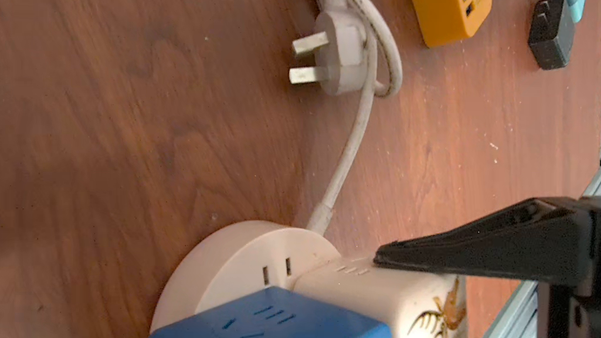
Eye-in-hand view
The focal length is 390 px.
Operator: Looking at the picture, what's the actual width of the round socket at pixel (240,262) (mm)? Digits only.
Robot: 30
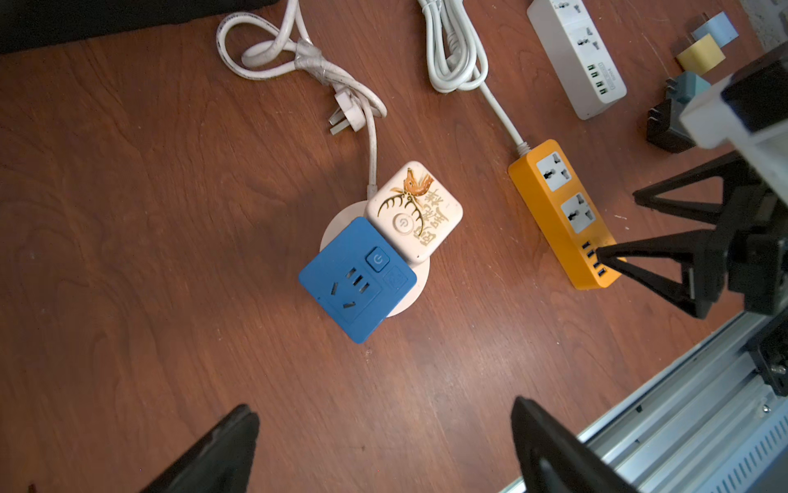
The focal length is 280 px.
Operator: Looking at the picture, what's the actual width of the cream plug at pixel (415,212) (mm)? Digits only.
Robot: 56
